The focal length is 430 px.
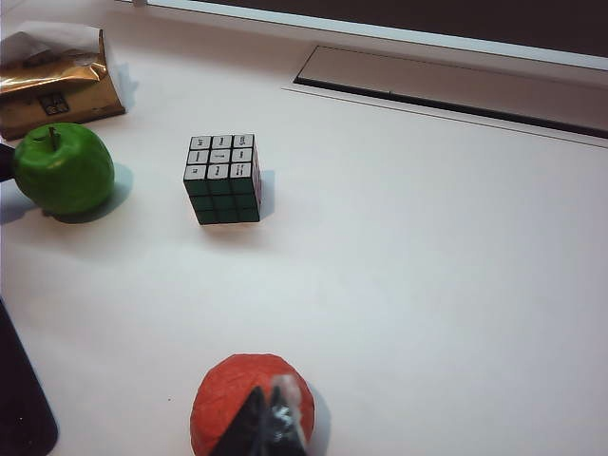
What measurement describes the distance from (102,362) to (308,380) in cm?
15.3

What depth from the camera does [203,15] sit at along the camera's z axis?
2.170 ft

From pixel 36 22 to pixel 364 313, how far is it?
0.455 meters

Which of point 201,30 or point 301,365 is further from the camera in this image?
point 201,30

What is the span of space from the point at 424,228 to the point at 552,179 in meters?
0.144

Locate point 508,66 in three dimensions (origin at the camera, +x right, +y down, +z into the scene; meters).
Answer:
(0.250, -0.202, 0.545)

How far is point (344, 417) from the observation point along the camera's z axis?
29.1 centimetres

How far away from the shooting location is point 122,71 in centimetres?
57.0

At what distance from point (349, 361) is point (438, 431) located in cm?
7.3

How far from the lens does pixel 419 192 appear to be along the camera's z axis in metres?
0.417

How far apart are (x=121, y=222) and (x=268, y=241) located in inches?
5.59

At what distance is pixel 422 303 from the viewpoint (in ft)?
1.122

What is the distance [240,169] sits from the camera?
1.190 ft

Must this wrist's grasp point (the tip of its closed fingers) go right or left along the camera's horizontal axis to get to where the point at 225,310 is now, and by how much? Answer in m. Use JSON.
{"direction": "left", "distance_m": 0.058}

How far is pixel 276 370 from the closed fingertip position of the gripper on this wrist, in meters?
0.159

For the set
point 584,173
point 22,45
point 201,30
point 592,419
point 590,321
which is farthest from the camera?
point 201,30

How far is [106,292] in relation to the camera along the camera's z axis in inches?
14.13

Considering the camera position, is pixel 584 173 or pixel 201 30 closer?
pixel 584 173

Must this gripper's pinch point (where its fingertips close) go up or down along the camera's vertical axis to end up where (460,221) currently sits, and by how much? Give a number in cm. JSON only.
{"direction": "up", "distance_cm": 4.1}

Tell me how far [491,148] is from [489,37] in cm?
18.4

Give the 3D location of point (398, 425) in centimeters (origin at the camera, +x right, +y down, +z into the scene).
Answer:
(5.9, 13.1, 28.7)

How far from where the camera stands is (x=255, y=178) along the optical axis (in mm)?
380

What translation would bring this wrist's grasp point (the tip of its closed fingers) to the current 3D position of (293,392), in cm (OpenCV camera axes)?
(0.0, 5.6, 14.7)

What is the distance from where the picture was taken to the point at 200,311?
345 mm

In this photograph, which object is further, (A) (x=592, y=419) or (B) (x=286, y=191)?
(B) (x=286, y=191)

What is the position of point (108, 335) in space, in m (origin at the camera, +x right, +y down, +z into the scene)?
(-0.155, 0.084, 0.334)

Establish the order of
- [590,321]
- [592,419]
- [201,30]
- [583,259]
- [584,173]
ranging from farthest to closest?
[201,30], [584,173], [583,259], [590,321], [592,419]
